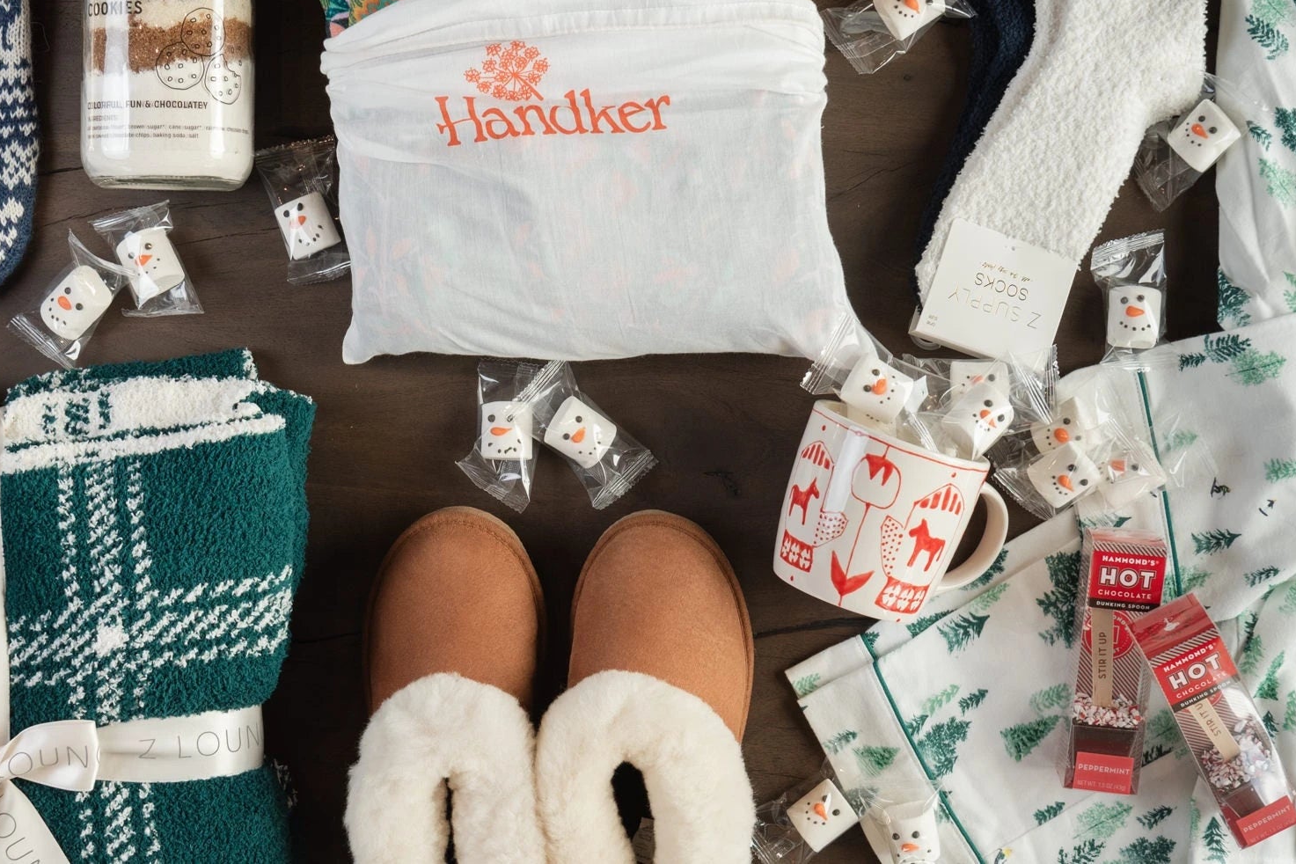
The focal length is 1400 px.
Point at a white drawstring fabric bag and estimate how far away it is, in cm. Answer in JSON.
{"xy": [586, 169], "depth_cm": 78.7}
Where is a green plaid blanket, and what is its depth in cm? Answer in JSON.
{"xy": [79, 592], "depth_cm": 77.8}
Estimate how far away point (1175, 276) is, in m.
0.878
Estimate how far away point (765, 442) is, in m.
0.884
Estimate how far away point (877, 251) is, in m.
0.884
